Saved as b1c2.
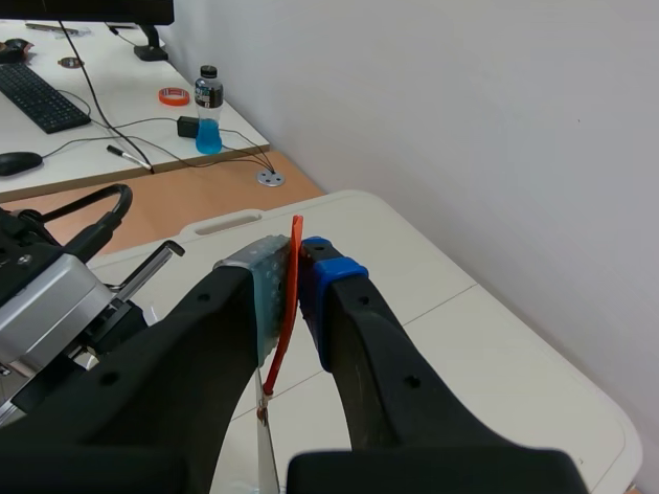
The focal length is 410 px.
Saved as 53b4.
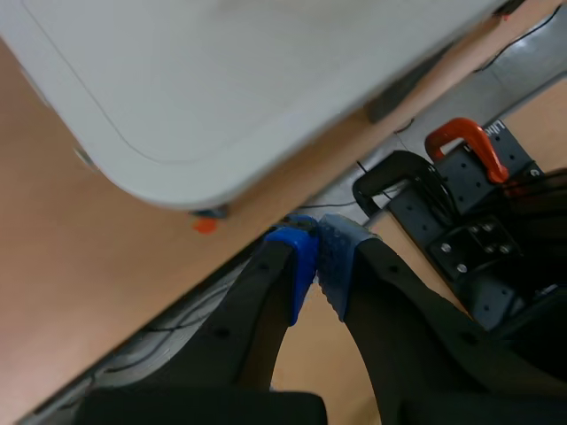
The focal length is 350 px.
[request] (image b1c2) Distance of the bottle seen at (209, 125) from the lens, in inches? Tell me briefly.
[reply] It's about 42.1 in away.
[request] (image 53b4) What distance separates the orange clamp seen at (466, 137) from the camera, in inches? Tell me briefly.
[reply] About 17.0 in.
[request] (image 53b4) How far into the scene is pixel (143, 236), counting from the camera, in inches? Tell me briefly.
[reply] Maybe 16.3 in.
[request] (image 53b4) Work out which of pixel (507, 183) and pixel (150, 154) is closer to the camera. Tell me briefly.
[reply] It looks like pixel (150, 154) is nearer.
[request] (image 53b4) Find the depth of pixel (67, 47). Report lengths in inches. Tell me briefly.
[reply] Approximately 7.9 in.
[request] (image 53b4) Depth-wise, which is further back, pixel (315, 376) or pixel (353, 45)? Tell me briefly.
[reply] That would be pixel (315, 376).
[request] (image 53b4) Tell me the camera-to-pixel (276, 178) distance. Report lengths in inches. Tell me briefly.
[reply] Somewhere near 17.1 in.
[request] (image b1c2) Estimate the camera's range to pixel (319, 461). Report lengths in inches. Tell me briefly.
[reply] I'd say 1.7 in.
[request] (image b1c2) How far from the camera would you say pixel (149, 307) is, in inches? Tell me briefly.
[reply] Estimated at 18.8 in.
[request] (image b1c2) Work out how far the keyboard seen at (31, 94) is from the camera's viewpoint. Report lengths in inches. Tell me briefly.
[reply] Estimated at 43.8 in.
